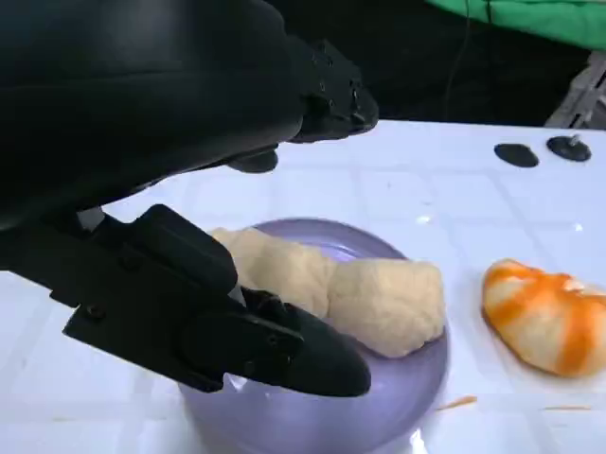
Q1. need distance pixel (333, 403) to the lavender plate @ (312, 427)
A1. approximately 2.0 cm

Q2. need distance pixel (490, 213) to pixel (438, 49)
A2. approximately 49.1 cm

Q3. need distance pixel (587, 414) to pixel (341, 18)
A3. approximately 73.1 cm

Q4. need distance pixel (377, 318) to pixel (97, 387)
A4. approximately 19.1 cm

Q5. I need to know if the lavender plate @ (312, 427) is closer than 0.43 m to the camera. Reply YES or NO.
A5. YES

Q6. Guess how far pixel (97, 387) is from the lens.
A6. approximately 24.6 cm

